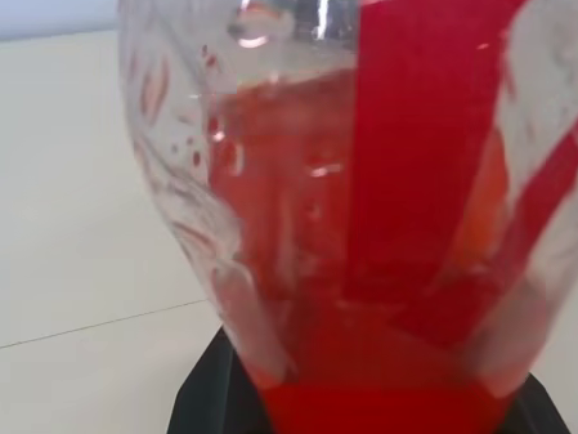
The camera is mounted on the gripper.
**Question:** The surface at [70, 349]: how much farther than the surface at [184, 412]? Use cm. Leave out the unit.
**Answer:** 11.2

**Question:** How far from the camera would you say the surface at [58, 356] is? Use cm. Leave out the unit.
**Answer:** 17.4

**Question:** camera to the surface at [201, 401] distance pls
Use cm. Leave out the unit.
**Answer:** 6.5

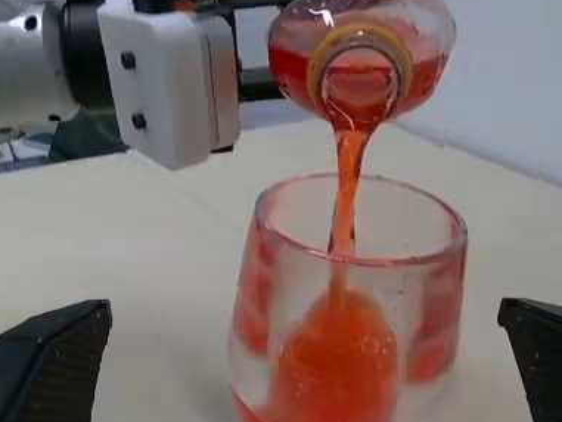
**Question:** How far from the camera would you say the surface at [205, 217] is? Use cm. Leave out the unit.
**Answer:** 57.7

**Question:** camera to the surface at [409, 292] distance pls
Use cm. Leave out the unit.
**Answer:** 17.5

